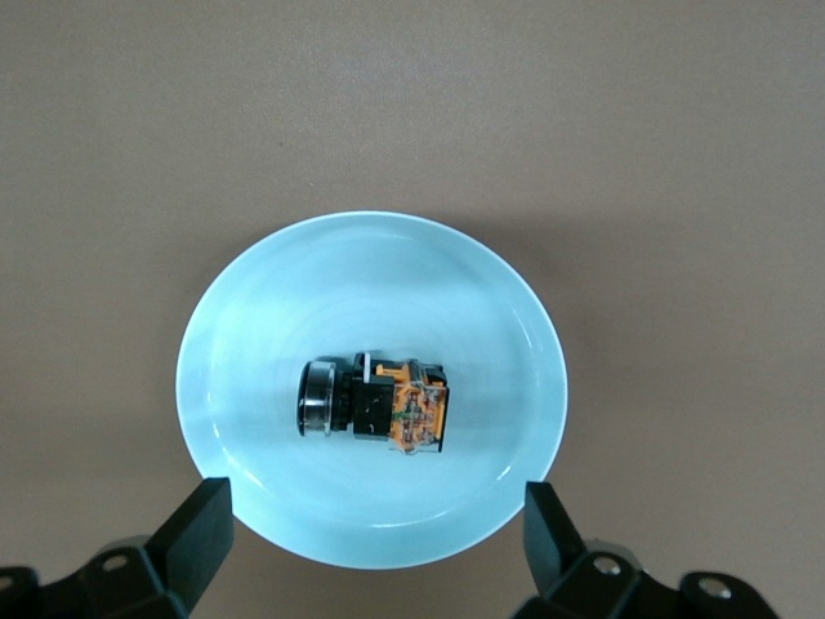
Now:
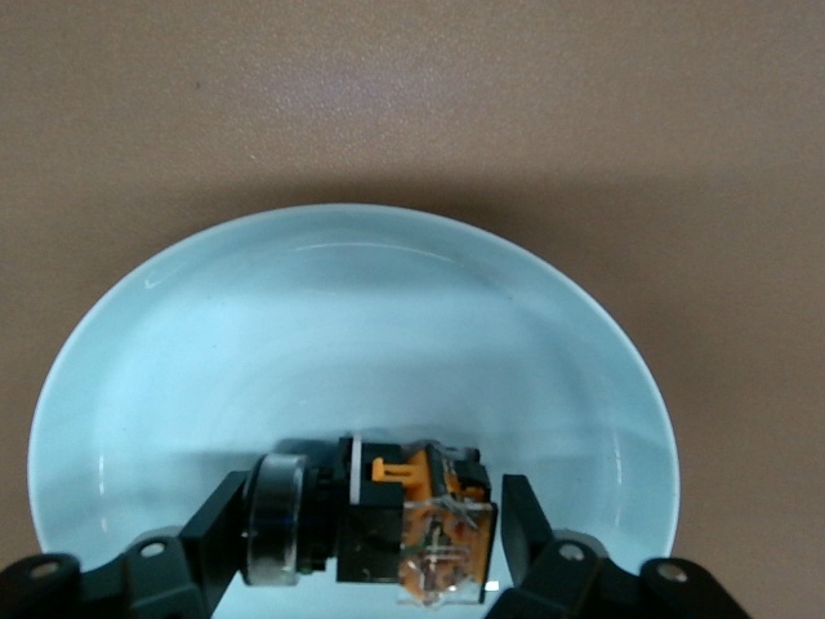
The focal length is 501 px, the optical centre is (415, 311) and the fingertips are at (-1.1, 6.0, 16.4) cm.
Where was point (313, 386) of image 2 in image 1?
[344, 324]
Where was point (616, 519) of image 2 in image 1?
[534, 418]
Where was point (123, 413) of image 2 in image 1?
[226, 342]
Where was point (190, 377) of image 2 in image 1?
[268, 318]
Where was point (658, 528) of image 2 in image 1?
[556, 421]
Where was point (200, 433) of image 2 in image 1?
[273, 354]
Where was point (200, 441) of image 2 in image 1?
[272, 359]
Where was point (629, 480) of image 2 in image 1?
[541, 394]
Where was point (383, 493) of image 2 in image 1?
[382, 379]
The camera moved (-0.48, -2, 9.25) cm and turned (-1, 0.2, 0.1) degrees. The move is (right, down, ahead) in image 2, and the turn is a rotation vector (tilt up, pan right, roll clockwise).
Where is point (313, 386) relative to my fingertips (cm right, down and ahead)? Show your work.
Match in image 1: (344, 324)
Lens distortion: small
Corrected for the turn = (344, 324) rotated by (1, -0.2, -0.1) degrees = (342, 315)
Shift in y = 315 - 386 = -71 px
Pixels from centre = 315 - 311 = 4 px
Depth = (focal length * move down - pixels from centre * move ahead) / shift = (501 * (-2) - 4 * 9.25) / (-71) = (-1002 - 37) / (-71) = -1039 / (-71) = 14.6 cm
Right of the camera = (x - centre x) * depth / focal length = (313 - 415) * 14.6 / 501 = -3.0 cm
Down from the camera = (y - centre y) * depth / focal length = (386 - 311) * 14.6 / 501 = 2.2 cm
From the fingertips = (right, down, depth) - fingertips = (-3.0, 2.2, 14.6) - (-1.1, 6.0, 16.4) = (-1.9, -3.8, -1.8) cm
Would closing now pinch that exact spot? no
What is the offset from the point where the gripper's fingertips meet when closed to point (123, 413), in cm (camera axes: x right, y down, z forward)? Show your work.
Match in image 1: (226, 342)
Lens distortion: small
Corrected for the turn = (226, 342) rotated by (1, -0.2, -0.1) degrees = (224, 334)
Shift in x = 224 - 123 = 101 px
Pixels from centre = 224 - 415 = -191 px
Depth = (focal length * move right - pixels from centre * move ahead) / shift = (501 * (-0.48) - (-191) * 9.25) / 101 = (-240.48 - (-1766.75)) / 101 = 1526.27 / 101 = 15.1 cm
Right of the camera = (x - centre x) * depth / focal length = (123 - 415) * 15.1 / 501 = -8.8 cm
Down from the camera = (y - centre y) * depth / focal length = (413 - 311) * 15.1 / 501 = 3.1 cm
From the fingertips = (right, down, depth) - fingertips = (-8.8, 3.1, 15.1) - (-1.1, 6.0, 16.4) = (-7.7, -2.9, -1.3) cm
Would closing now pinch that exact spot? no
